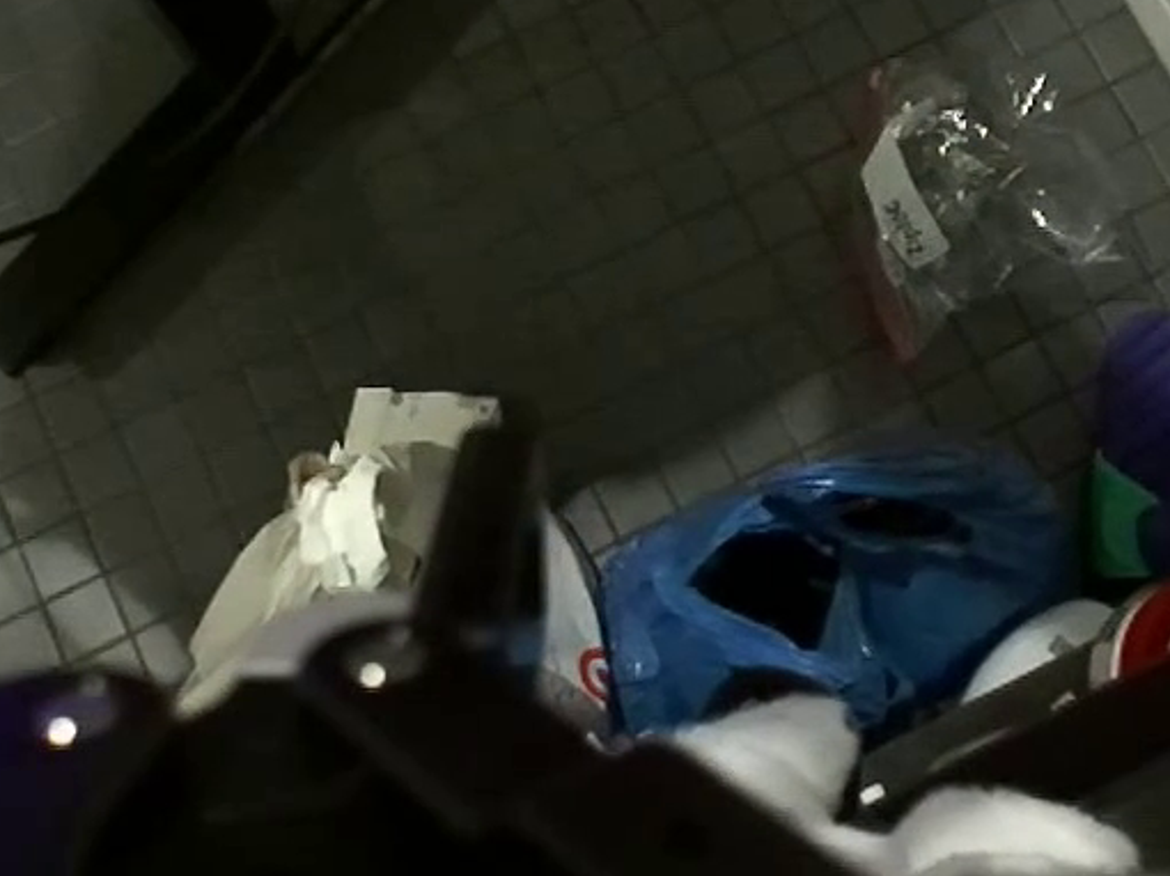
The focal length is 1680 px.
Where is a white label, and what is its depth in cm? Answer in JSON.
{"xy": [907, 223], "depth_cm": 126.4}
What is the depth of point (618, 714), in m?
1.19
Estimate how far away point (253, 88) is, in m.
1.31
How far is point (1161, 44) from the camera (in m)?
1.35
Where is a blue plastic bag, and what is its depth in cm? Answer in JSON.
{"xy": [845, 579], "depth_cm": 110.4}
